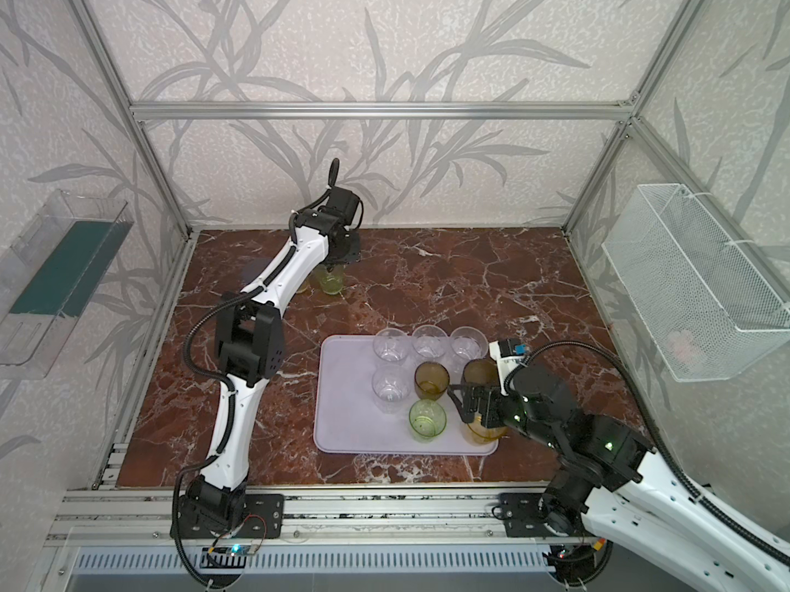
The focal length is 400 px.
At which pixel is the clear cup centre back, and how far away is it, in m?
(429, 342), 0.940 m
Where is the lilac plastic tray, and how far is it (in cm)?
(364, 396), 90.0 cm
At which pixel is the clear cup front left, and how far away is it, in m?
(390, 344), 0.927 m
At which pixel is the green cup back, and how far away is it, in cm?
(427, 417), 86.5 cm
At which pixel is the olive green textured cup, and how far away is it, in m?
(430, 381), 0.906 m
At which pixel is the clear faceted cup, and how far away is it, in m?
(470, 342), 0.940 m
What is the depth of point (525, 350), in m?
0.666
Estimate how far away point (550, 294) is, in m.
1.092
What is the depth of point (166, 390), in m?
0.913
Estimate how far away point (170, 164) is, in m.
1.103
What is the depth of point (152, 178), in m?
1.091
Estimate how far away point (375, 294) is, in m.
1.087
